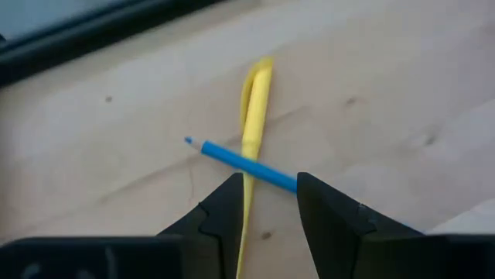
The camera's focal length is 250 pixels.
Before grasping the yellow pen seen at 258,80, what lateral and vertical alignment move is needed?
Go 0.2 inches to the left and 1.4 inches up.

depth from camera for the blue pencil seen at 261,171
Roughly 5.5 inches from the viewpoint.

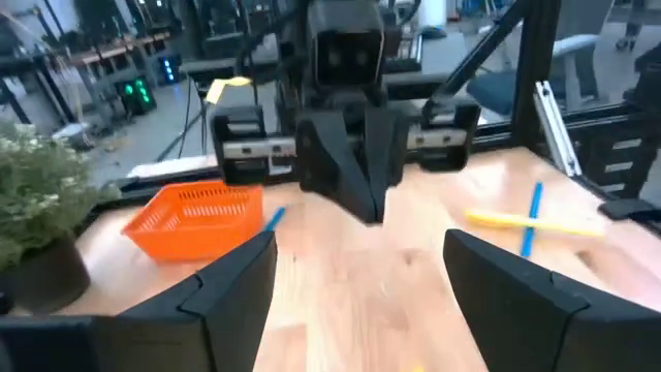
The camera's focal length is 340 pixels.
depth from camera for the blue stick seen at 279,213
Roughly 19.0 inches from the viewpoint.

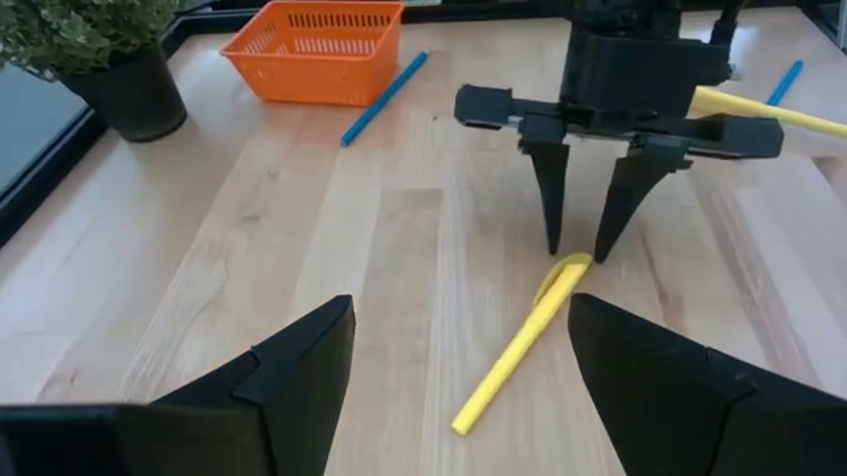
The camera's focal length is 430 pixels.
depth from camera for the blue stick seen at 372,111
Roughly 16.0 inches from the viewpoint.

